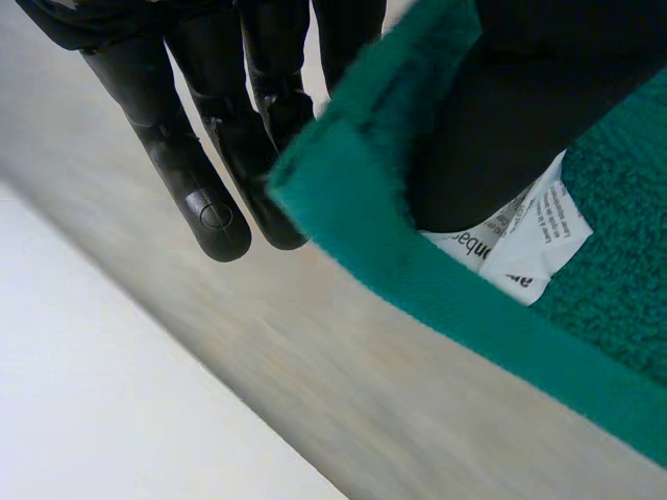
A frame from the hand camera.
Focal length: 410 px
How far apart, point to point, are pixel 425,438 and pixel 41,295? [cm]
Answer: approx 63.1 centimeters
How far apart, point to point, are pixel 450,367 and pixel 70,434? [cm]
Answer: approx 54.4 centimeters
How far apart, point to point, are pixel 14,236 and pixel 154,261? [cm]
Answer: approx 27.4 centimeters
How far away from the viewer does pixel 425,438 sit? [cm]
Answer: Depth: 49.1 centimeters.
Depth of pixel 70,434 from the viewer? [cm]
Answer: Somewhere near 58.5 centimeters.
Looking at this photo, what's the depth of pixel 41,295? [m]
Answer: It's roughly 0.660 meters from the lens.
